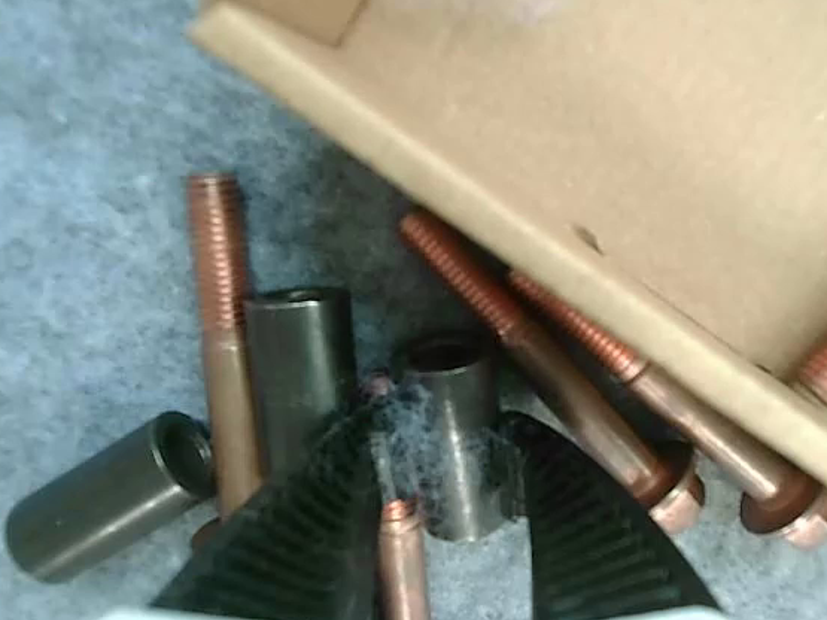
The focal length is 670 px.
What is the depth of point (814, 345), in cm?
12.5
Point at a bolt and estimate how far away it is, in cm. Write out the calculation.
Location: (663, 480)
Edges: (406, 216), (700, 510)
Size in pixels = sqrt((700 - 406)**2 + (510 - 216)**2) = 416 px
Actual size ~ 7.3 cm
Depth = focal length * actual size / size in pixels = 670 * 7.3 / 416 = 11.8 cm
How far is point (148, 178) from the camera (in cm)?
11.7
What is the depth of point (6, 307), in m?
0.122
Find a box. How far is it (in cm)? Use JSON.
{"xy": [683, 127], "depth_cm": 11.5}
